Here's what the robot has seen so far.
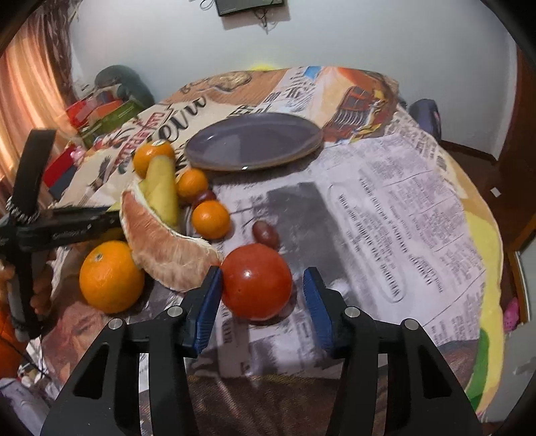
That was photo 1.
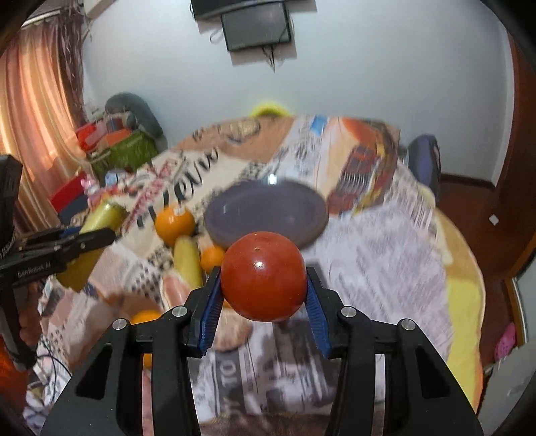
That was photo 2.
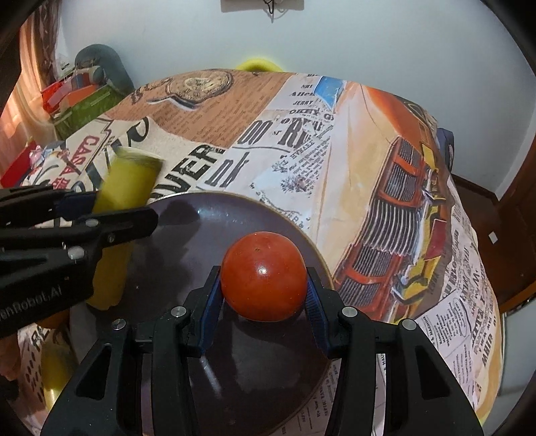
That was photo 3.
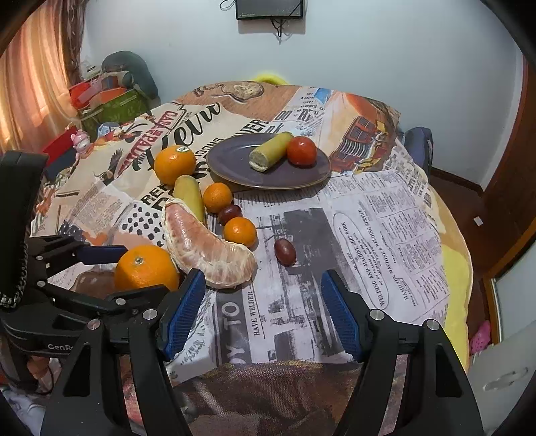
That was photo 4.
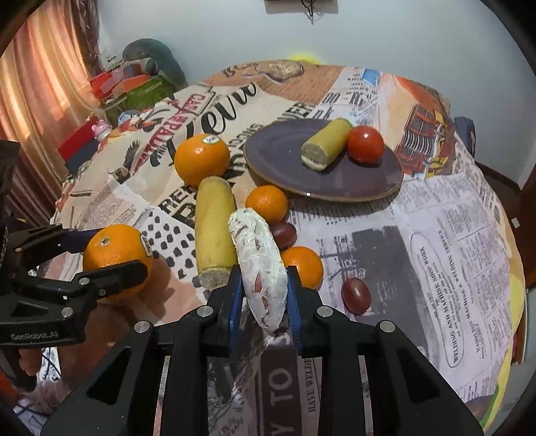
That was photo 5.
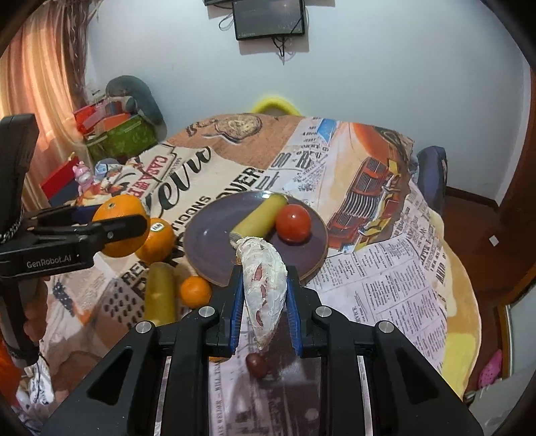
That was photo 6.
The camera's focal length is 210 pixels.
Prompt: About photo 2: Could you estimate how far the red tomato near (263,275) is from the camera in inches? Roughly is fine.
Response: 4 in.

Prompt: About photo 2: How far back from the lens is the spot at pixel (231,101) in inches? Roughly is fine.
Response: 48 in.

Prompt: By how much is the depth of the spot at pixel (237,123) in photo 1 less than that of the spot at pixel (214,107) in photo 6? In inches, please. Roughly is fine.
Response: 36 in.

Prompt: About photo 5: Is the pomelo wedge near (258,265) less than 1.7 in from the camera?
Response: No.

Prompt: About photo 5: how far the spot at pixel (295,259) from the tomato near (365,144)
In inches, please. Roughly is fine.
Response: 7 in.

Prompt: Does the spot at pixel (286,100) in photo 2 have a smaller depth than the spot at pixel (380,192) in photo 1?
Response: No.

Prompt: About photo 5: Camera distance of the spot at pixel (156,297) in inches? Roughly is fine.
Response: 6 in.

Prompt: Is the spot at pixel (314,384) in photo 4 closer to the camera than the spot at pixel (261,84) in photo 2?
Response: Yes.

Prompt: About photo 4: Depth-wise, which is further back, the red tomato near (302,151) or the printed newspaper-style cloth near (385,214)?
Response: The red tomato.

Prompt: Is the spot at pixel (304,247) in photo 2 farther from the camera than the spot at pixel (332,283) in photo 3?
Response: Yes.

